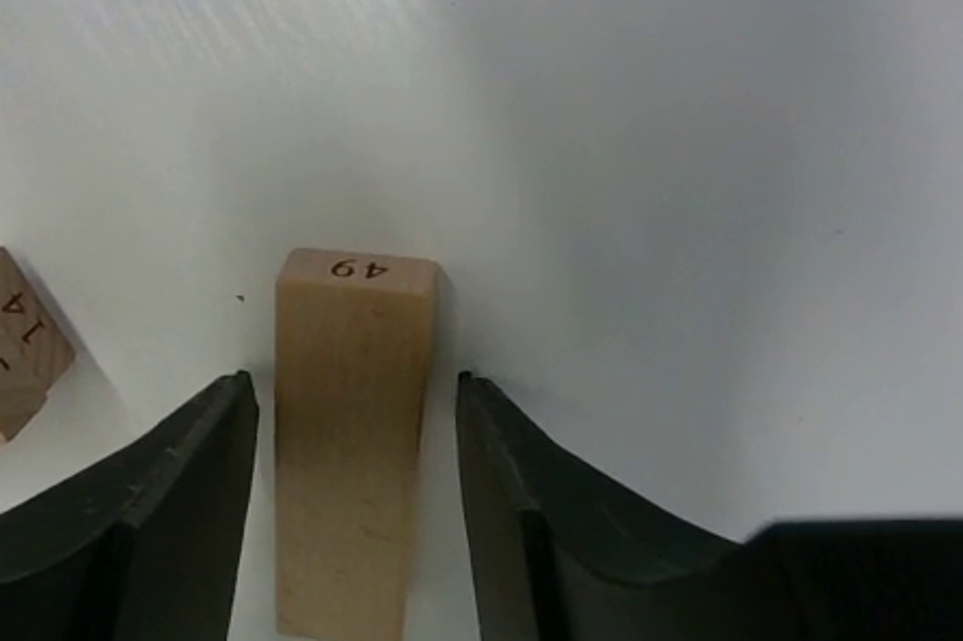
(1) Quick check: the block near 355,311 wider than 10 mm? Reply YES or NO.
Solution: YES
